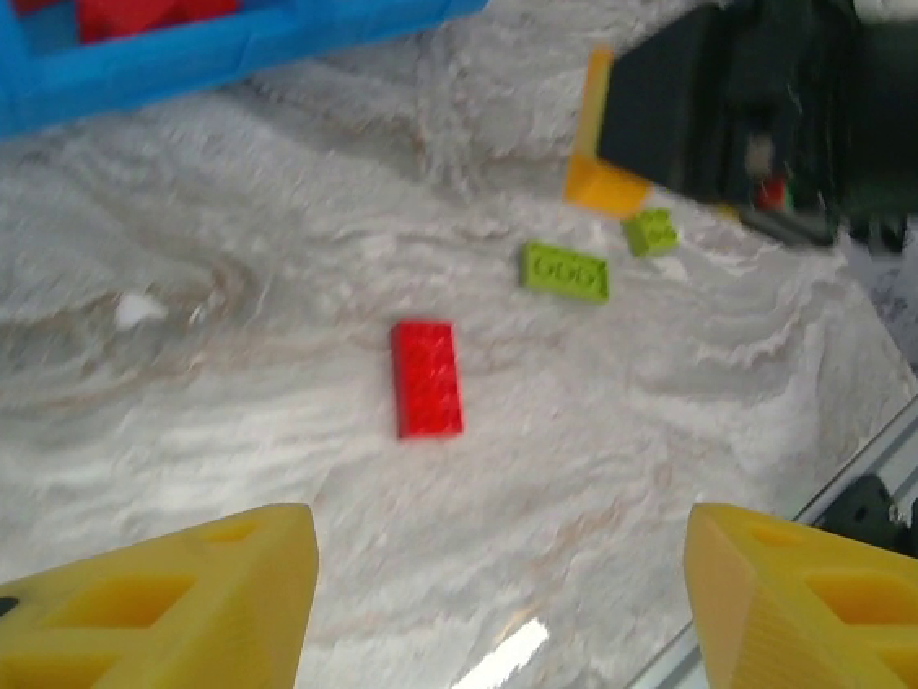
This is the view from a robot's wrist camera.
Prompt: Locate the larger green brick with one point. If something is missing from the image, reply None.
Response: (565, 269)

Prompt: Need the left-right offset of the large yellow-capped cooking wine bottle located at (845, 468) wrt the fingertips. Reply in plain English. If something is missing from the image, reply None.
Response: None

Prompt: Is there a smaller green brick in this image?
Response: yes

